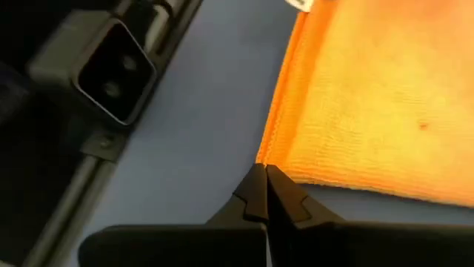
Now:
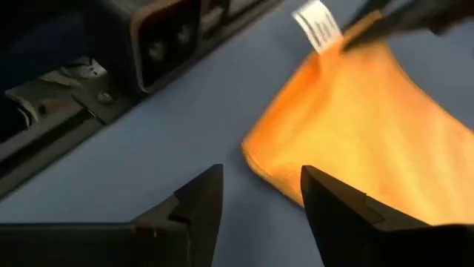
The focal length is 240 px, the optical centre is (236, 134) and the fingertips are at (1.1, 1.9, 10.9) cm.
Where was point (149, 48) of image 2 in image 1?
[104, 89]
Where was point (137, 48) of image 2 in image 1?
[90, 97]
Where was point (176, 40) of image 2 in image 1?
[126, 70]
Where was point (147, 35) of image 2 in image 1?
[92, 83]
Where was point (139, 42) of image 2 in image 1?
[87, 93]
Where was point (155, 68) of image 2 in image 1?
[123, 103]
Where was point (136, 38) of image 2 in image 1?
[83, 90]
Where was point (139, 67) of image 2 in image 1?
[105, 109]
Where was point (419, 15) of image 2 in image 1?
out of view
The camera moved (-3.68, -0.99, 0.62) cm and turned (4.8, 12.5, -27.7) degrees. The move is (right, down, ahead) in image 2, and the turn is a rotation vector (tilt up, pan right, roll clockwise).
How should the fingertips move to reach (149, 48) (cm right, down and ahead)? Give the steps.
Match in image 1: (104, 89)
Lens distortion: small
With the camera's turn undone = (104, 89) rotated by (-4.8, -12.5, 27.7) degrees = (70, 28)
Parallax in x = 70 − 149 = -79 px
Pixels from centre = 70 − 236 = -166 px
Depth = (focal length × move right − pixels from centre × move ahead) ÷ parallax = (240 × (-3.68) − (-166) × 0.62) ÷ (-79) = (-883.2 − (-102.92)) ÷ (-79) = -780.28 ÷ (-79) = 9.9 cm
Right of the camera = (x − centre x) × depth ÷ focal length = (149 − 236) × 9.9 ÷ 240 = -3.6 cm
Down from the camera = (y − centre y) × depth ÷ focal length = (48 − 134) × 9.9 ÷ 240 = -3.5 cm
From the fingertips = (right, down, depth) − fingertips = (-3.6, -3.5, 9.9) − (1.1, 1.9, 10.9) = (-4.7, -5.4, -1.0) cm
Between the fingers? no
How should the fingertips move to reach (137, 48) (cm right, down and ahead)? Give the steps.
Match in image 1: (90, 97)
Lens distortion: small
With the camera's turn undone = (90, 97) rotated by (-4.8, -12.5, 27.7) degrees = (50, 27)
Parallax in x = 50 − 137 = -87 px
Pixels from centre = 50 − 236 = -186 px
Depth = (focal length × move right − pixels from centre × move ahead) ÷ parallax = (240 × (-3.68) − (-186) × 0.62) ÷ (-87) = (-883.2 − (-115.32)) ÷ (-87) = -767.88 ÷ (-87) = 8.8 cm
Right of the camera = (x − centre x) × depth ÷ focal length = (137 − 236) × 8.8 ÷ 240 = -3.6 cm
Down from the camera = (y − centre y) × depth ÷ focal length = (48 − 134) × 8.8 ÷ 240 = -3.2 cm
From the fingertips = (right, down, depth) − fingertips = (-3.6, -3.2, 8.8) − (1.1, 1.9, 10.9) = (-4.7, -5.1, -2.1) cm
Between the fingers? no
